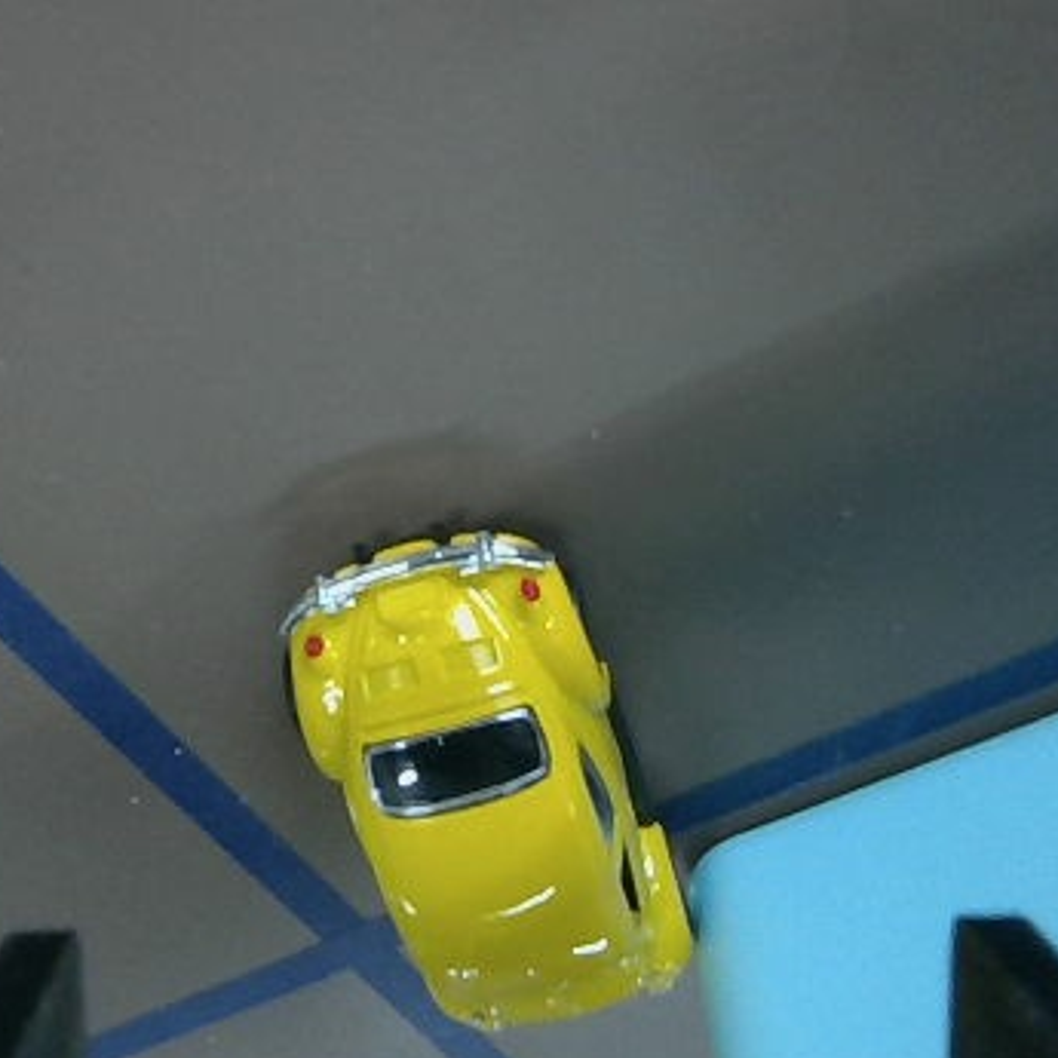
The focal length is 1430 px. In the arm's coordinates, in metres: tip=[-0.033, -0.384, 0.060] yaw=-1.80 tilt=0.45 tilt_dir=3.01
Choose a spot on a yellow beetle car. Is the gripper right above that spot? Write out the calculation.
Yellow beetle car: pixel (452, 691)
Where the gripper would land: (466, 664)
Gap right in the picture ≈ -0.002 m
Gap up in the picture ≈ -0.004 m
Picture right, in the arm's axes = (cos(yaw), sin(yaw)) = (cos(-1.80), sin(-1.80)) = (-0.227, -0.974)
Picture up, in the arm's axes = (-sin(yaw), cos(yaw)) = (0.974, -0.227)
Move = gap right × picture right + gap up × picture up = -0.002 × (-0.227, -0.974) + (-0.004) × (0.974, -0.227) = (-0.003, 0.003) m
Goal = tip + move = (-0.033, -0.384) + (-0.003, 0.003) = (-0.036, -0.381) m
Length of the move = √((-0.003)² + 0.003²) = 0.004 m
Lined up (within 0.02 m)? 0.004 < 0.02, so yes
